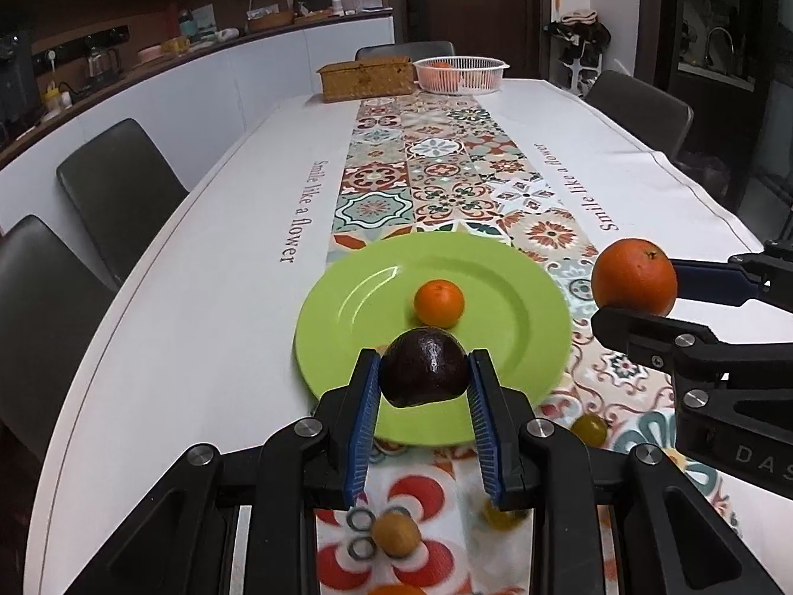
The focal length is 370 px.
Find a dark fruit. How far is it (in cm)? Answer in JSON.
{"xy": [425, 368], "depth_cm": 10.7}
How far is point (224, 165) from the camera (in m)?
0.633
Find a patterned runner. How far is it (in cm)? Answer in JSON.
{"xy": [428, 161], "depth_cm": 55.5}
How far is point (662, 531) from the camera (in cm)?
4.2
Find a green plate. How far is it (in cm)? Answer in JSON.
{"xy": [359, 307], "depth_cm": 31.2}
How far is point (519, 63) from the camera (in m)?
2.125
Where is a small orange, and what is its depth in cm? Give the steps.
Position in the image: (439, 301)
Opposite edges: (414, 298), (463, 307)
Apparent span = √((463 - 414)² + (307 - 298)²) = 50 px
Actual span ≈ 3.9 cm
Depth = focal length · actual span / apparent span = 370 · 3.9 / 50 = 28.9 cm
